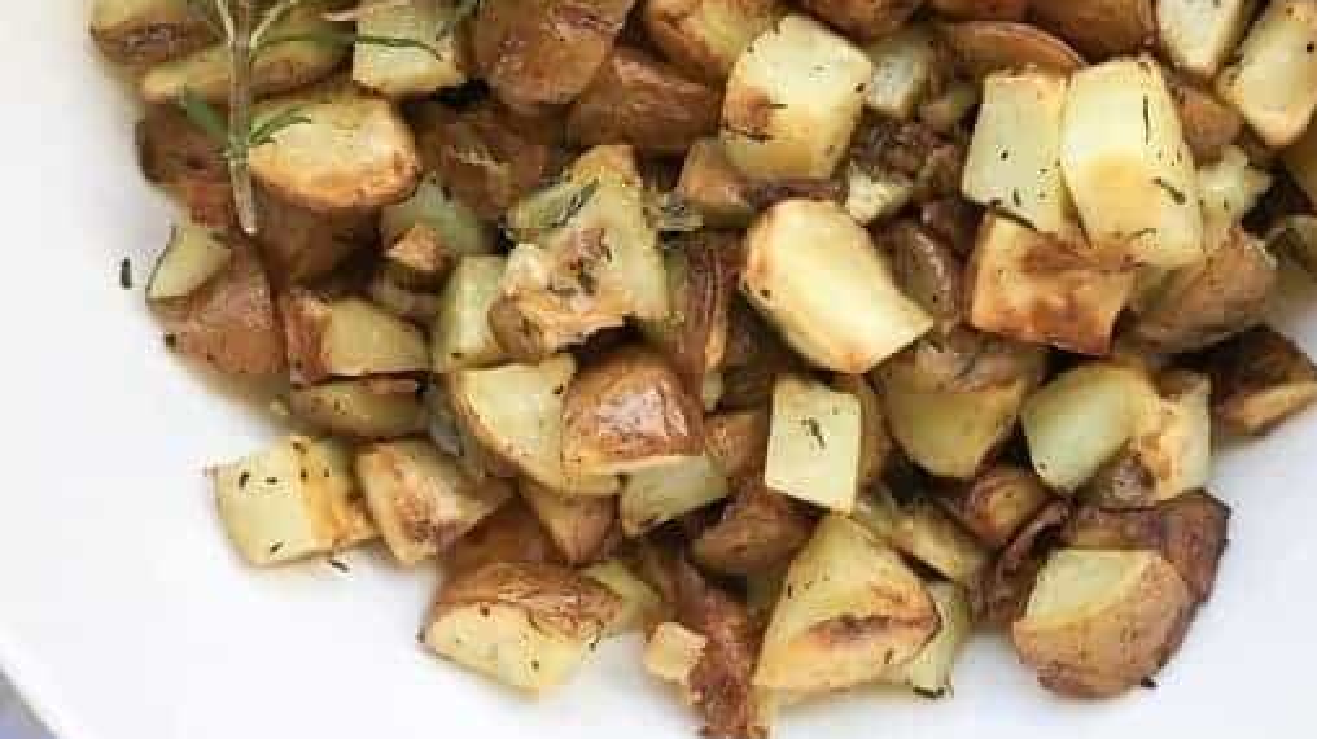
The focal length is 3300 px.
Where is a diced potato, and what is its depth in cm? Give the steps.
Position in the image: (1131, 164)
Edges: (1100, 63), (1162, 265)
Apparent size = √((1162 − 1100)² + (265 − 63)²) = 211 px
True size ≈ 3.4 cm
Distance from the camera = focal length × true size / apparent size = 3300 × 3.4 / 211 = 53.2 cm
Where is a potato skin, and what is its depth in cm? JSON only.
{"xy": [550, 27], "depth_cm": 52.6}
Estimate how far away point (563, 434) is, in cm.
52.9
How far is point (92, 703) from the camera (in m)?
0.52
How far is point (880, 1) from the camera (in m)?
0.53
